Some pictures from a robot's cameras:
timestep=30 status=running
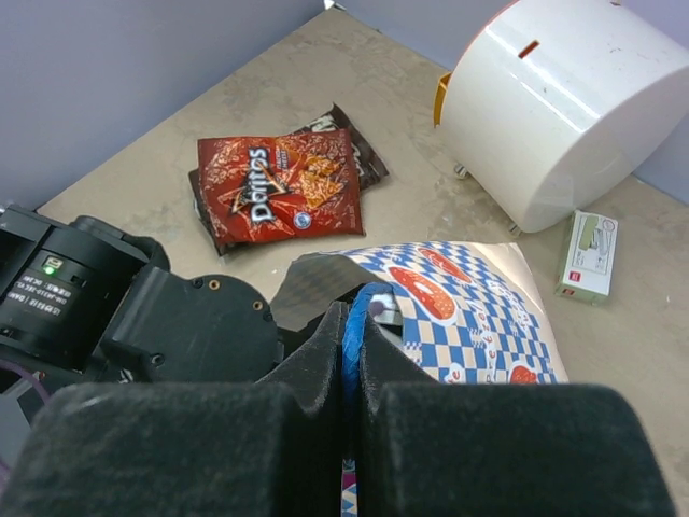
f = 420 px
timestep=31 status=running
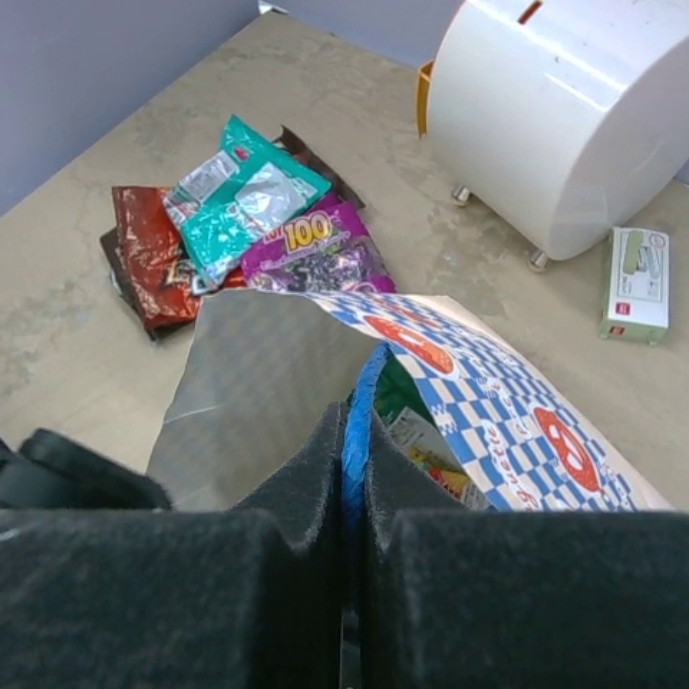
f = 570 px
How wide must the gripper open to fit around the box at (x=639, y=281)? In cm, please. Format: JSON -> {"answer_cm": 5.8}
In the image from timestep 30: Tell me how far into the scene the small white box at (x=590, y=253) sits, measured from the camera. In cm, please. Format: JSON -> {"answer_cm": 53.5}
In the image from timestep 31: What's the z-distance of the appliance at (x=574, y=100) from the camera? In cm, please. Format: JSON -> {"answer_cm": 41.6}
